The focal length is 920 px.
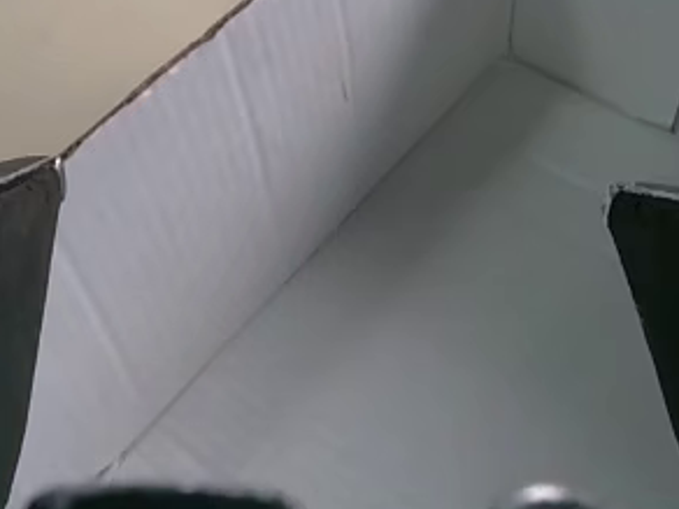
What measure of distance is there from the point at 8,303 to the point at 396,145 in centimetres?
22.1

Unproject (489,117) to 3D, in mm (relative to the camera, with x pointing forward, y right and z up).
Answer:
(307, 49, 46)

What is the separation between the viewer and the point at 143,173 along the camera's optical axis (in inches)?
7.82

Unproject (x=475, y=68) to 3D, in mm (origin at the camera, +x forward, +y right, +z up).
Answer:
(314, 46, 64)

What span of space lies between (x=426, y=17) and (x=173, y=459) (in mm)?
144

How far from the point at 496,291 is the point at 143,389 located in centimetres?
10.1

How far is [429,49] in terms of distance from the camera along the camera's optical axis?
282 millimetres

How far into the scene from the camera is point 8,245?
80 mm

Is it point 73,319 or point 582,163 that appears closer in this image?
point 73,319

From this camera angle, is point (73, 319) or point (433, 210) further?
point (433, 210)

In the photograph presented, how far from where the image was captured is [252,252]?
0.252m

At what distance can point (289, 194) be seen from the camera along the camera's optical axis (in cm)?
25.3

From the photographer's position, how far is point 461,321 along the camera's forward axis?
26.0cm

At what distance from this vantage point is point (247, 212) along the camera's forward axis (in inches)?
9.47

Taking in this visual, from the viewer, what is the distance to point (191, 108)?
0.663 feet

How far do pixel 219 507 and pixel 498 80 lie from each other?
0.285 metres

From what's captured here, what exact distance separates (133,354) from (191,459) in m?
0.033

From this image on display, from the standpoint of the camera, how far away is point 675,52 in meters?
0.281

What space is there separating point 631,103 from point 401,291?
104mm

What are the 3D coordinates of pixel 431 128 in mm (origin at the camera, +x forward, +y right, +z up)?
(307, 30, 42)
